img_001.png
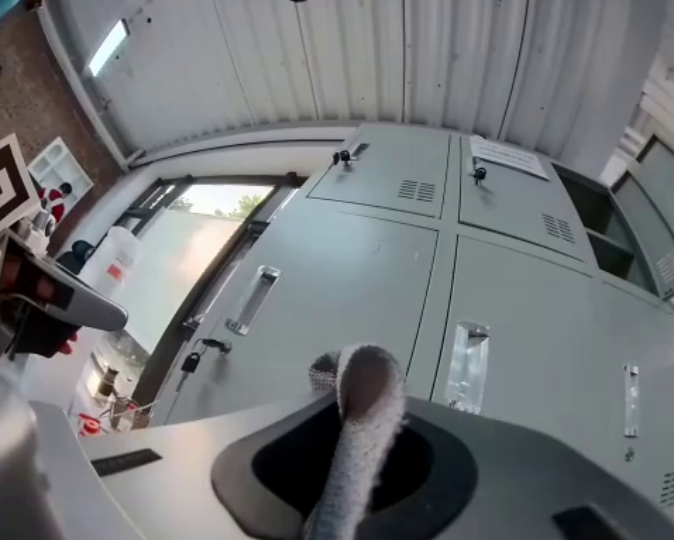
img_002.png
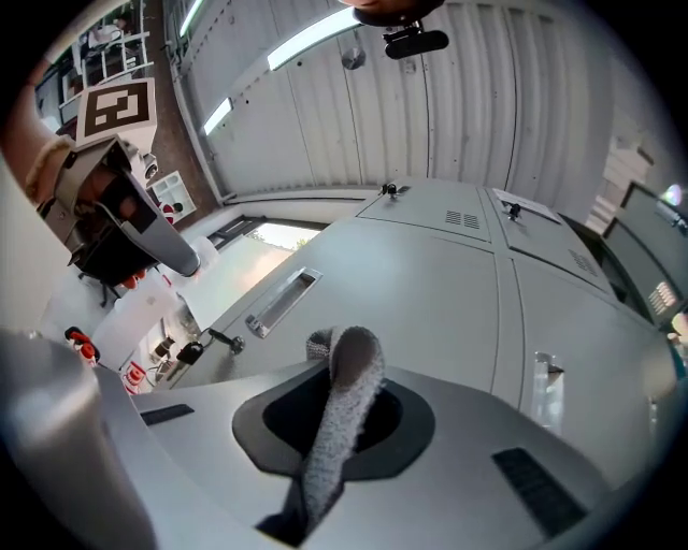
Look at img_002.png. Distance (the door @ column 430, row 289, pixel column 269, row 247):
2.134 meters
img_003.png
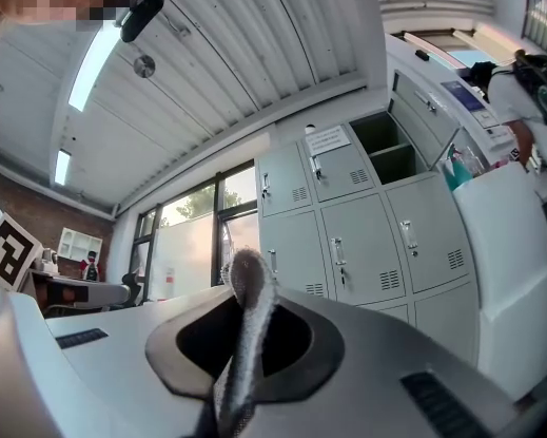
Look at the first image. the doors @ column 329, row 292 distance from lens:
0.282 meters
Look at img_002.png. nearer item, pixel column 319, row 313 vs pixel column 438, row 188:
pixel column 319, row 313
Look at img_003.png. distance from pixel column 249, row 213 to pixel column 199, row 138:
1.316 meters
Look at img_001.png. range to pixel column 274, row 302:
0.287 meters
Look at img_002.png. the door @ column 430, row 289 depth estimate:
0.167 meters
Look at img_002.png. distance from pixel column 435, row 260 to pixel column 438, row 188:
0.372 meters
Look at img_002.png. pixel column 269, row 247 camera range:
1.980 meters
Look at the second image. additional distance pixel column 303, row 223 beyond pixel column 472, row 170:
1.280 meters
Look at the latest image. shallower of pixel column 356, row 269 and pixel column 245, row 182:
pixel column 356, row 269
